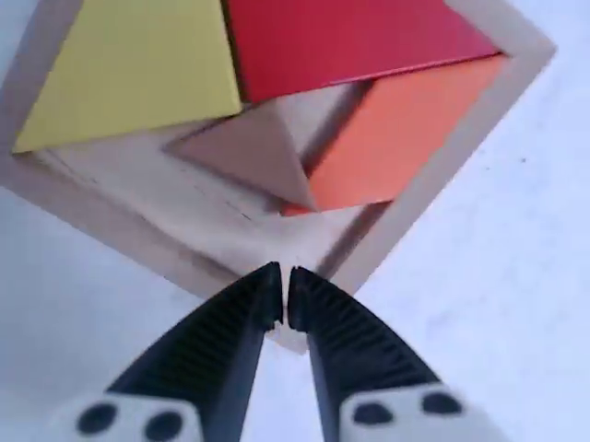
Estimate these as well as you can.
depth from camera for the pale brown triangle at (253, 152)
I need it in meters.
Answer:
Roughly 0.128 m.
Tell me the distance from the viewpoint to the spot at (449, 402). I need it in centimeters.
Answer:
The spot at (449, 402) sits about 7.7 cm away.
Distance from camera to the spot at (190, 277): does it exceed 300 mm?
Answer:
Nope
